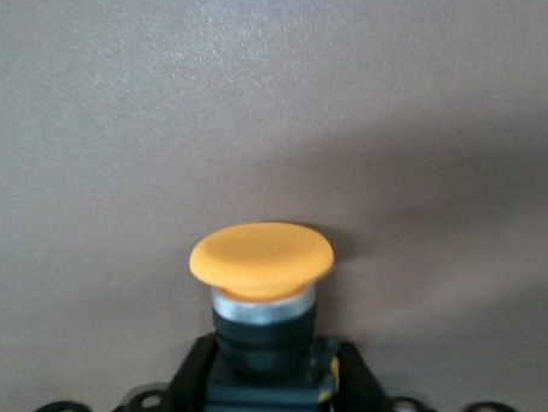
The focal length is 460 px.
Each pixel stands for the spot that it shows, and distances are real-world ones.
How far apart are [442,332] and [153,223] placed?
9.8cm

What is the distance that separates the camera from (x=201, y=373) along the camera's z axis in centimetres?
13.7

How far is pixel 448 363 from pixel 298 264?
0.065 m

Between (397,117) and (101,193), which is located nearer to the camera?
(397,117)

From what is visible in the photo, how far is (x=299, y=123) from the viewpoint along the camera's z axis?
137 mm

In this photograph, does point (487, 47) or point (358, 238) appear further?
point (358, 238)

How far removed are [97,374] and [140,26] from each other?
12.0cm

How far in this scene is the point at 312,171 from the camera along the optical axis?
0.139m

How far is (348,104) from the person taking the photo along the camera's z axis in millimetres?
132

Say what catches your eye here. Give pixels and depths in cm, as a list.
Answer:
- matt-capped yellow button (262, 259): 12.1 cm

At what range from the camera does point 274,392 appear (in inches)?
4.81

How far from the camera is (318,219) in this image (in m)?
0.142

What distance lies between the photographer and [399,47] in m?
0.126

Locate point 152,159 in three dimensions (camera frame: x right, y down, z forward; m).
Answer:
(-0.038, -0.015, 0.149)

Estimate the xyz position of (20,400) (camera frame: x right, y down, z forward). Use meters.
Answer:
(-0.094, 0.072, 0.181)

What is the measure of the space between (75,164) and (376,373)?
4.67 inches

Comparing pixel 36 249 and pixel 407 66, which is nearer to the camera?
pixel 407 66

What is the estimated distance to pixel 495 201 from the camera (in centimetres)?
13.0
